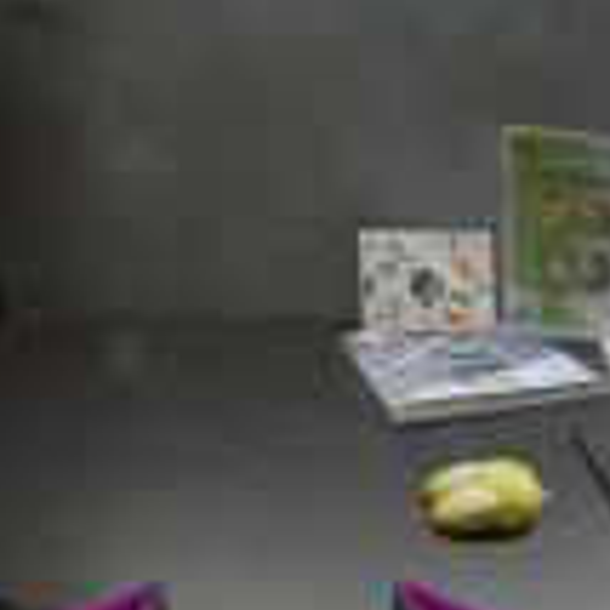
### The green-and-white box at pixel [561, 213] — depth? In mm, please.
655 mm

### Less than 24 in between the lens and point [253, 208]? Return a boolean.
false

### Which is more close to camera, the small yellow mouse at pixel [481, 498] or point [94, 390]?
the small yellow mouse at pixel [481, 498]

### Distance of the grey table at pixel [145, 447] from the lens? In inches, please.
17.9 in

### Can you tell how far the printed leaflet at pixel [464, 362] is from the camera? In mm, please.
614 mm

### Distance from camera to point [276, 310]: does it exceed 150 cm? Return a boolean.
false

